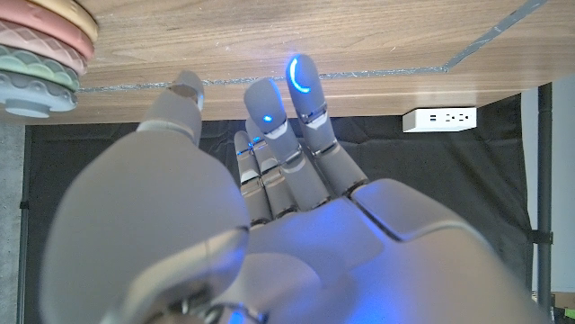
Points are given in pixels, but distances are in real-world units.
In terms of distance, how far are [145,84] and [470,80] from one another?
56.2 cm

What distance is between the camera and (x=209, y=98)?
1.406 ft

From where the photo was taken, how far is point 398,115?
0.565 m

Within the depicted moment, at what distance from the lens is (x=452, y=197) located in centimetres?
52.6

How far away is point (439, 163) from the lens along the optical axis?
0.540 m

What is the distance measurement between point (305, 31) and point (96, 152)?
2.527ft

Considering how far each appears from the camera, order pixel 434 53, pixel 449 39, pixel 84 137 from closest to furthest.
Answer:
pixel 449 39
pixel 434 53
pixel 84 137

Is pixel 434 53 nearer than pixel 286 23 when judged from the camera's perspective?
No

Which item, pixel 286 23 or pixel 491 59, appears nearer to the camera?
pixel 286 23

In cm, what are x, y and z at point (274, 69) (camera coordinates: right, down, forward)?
(-1.3, -13.6, 30.7)

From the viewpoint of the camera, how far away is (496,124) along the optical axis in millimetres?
493

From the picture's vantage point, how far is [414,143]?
1.824ft

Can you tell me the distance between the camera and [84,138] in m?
0.659

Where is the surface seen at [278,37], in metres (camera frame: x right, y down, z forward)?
(-0.006, -0.137, 0.232)

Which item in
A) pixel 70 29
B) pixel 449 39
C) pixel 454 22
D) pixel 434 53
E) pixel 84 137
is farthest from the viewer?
pixel 84 137

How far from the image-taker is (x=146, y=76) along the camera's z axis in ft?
1.064

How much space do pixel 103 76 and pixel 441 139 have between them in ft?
2.473

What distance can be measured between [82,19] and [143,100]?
273mm

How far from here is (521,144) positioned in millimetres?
473

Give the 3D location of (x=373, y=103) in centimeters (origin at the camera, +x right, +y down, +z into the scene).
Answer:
(20.8, -13.2, 46.2)

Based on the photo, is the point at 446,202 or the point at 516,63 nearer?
the point at 516,63

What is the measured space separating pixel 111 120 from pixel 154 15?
1.815 ft

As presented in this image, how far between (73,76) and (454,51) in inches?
16.89
